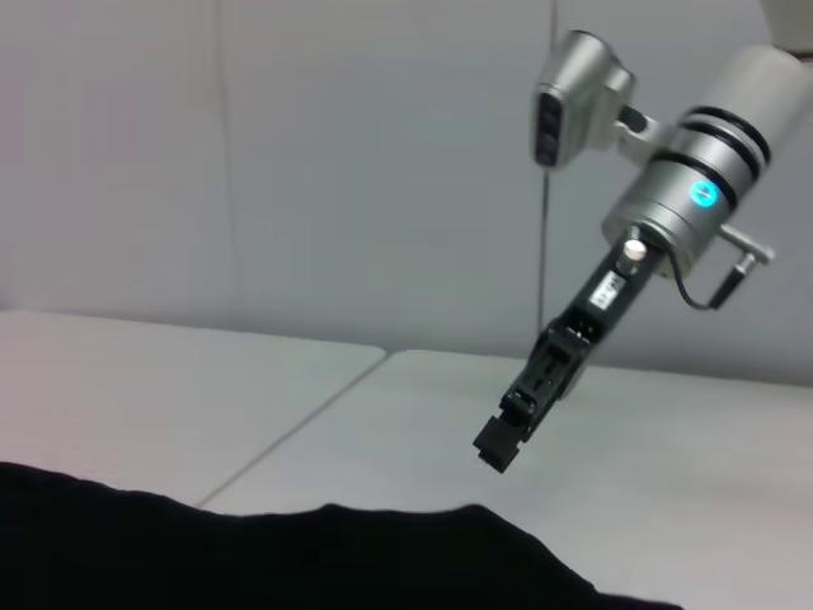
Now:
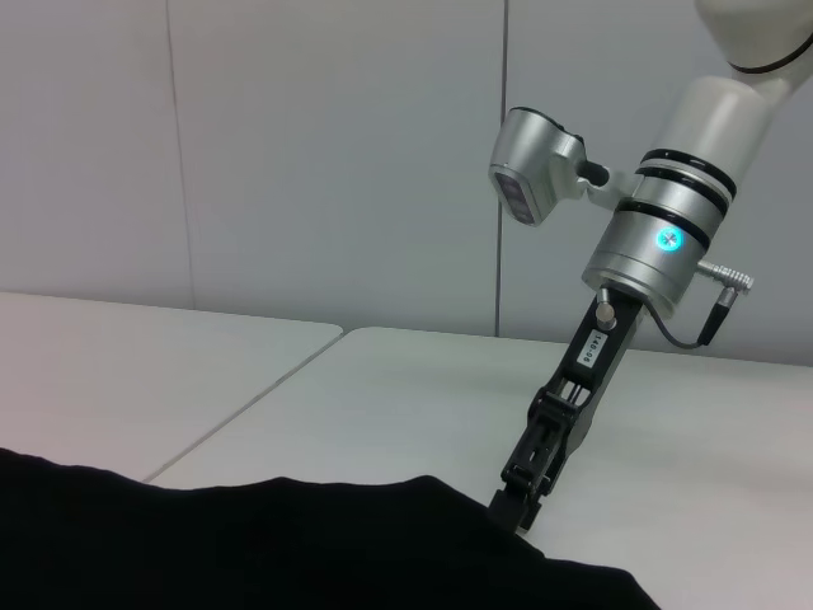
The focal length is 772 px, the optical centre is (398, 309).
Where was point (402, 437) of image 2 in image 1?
[448, 464]
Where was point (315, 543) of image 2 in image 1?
[367, 573]
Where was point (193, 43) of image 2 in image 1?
[240, 73]
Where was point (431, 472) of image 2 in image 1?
[478, 500]
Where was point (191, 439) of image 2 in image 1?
[241, 463]
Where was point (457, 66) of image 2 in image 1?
[500, 92]
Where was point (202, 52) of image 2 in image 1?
[249, 82]
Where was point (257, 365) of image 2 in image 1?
[303, 388]
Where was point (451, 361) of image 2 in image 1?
[495, 385]
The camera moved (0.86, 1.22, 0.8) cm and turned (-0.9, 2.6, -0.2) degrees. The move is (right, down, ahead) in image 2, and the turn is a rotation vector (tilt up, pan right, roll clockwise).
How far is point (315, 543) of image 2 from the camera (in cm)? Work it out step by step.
In image 1: (367, 573)
Lens distortion: small
With the camera's turn undone = (367, 573) rotated by (0.9, -2.6, 0.2) degrees = (331, 560)
Shift in y = 560 - 543 = 17 px
Pixels from centre = 560 - 309 = 251 px
Depth = (focal length * move down - pixels from centre * move ahead) / shift = (772 * 1.22 - 251 * 0.8) / 17 = (941.84 - 200.8) / 17 = 741.04 / 17 = 43.6 cm
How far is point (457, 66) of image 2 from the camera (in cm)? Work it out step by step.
In image 1: (500, 92)
Lens distortion: small
With the camera's turn undone = (500, 92) rotated by (0.9, -2.6, 0.2) degrees = (466, 80)
Shift in y = 80 - 66 = 14 px
Pixels from centre = 80 - 309 = -229 px
Depth = (focal length * move down - pixels from centre * move ahead) / shift = (772 * 1.22 - (-229) * 0.8) / 14 = (941.84 - (-183.2)) / 14 = 1125.04 / 14 = 80.4 cm
